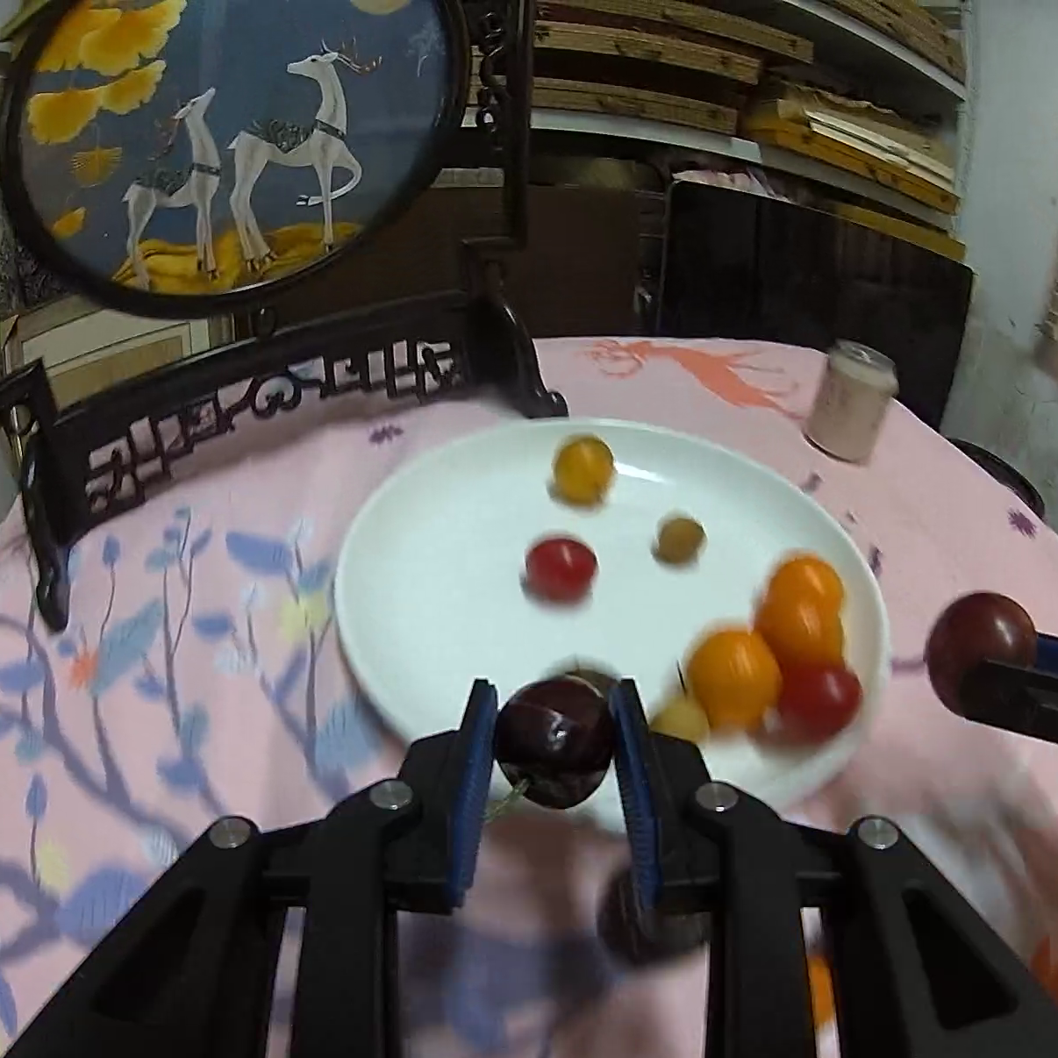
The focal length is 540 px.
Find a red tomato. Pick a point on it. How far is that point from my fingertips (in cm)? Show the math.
Where the fingertips would meet: pixel (549, 697), depth ≈ 13.1 cm
Red tomato: pixel (562, 568), depth ≈ 24.2 cm
Forward = object depth − fingertip depth = 24.2 − 13.1 = 11.1 cm
Right of the fingertips ≈ 0.6 cm
Down from the fingertips ≈ -3.0 cm
Distance = √(forward² + right² + down²) = √(11.1² + 0.6² + (-3.0)²) = 11.5 cm
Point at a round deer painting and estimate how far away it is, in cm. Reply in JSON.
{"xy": [246, 148], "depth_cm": 20.7}
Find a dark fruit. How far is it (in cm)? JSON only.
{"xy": [553, 738], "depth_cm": 10.9}
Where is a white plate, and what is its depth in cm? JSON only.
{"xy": [436, 611], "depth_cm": 24.1}
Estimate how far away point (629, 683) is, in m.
0.124
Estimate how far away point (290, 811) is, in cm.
16.5
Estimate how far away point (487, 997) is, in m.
0.125
